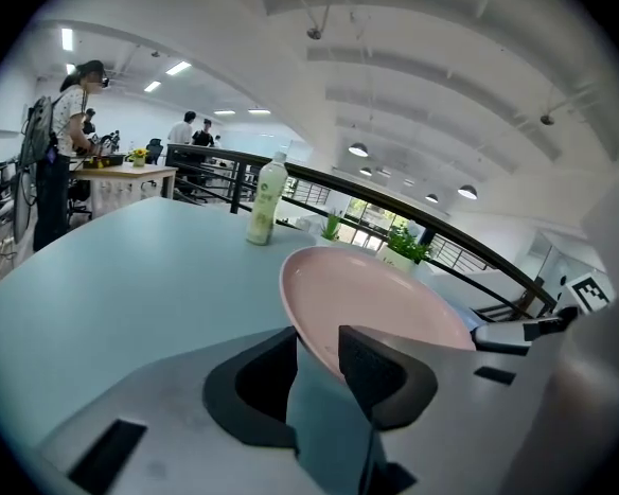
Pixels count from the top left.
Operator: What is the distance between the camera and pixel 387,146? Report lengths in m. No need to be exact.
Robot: Close to 4.22 m.
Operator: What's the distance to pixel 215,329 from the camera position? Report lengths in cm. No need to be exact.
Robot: The depth is 15 cm.
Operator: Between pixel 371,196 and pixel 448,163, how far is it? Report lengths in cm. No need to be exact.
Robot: Approximately 503 cm.
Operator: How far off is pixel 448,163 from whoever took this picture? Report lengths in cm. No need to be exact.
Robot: That's 344 cm.
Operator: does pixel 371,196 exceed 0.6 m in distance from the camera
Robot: yes
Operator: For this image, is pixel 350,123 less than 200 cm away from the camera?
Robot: no
